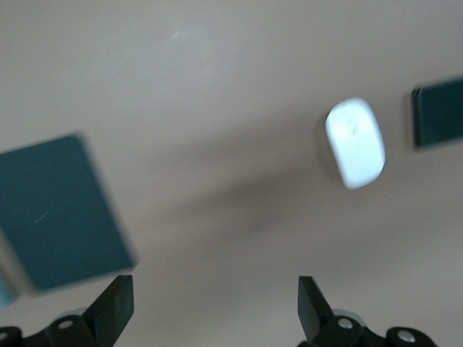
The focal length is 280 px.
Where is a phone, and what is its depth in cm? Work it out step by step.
Position in the image: (437, 116)
Edge pixels: (436, 83), (439, 143)
Size in the image = sqrt((439 - 436)^2 + (143 - 83)^2) = 60 px
Actual size: about 8.1 cm
Distance from the camera = focal length * actual size / size in the image = 280 * 8.1 / 60 = 37.8 cm
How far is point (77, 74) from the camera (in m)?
0.33
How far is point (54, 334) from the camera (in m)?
0.10
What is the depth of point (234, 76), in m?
0.34
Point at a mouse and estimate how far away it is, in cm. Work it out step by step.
Position in the image: (354, 142)
Edge pixels: (343, 101), (370, 182)
Size in the image = sqrt((370 - 343)^2 + (182 - 101)^2) = 85 px
Actual size: about 11.9 cm
Distance from the camera = focal length * actual size / size in the image = 280 * 11.9 / 85 = 39.2 cm
